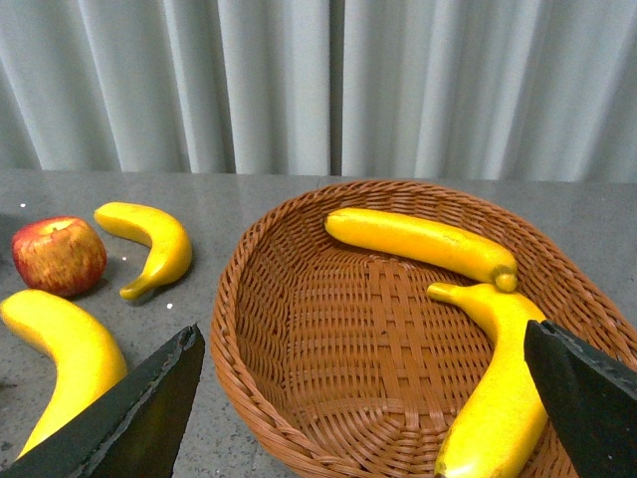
the short banana seen at <456, 249> left/right from fingers (millimeters; count right as positive)	109
the red apple seen at <58, 251> horizontal offset from tool tip (millimeters; count right as positive)	-232
the wicker basket seen at <350, 372> offset from gripper (L/R) (millimeters; count right as positive)	13
fingertip-to-long yellow banana seen at <50, 323> lateral offset (millimeters; use signs: + is right)	-202
the wicker basket seen at <350, 372> approach depth from the jaw tips (millimeters)	117
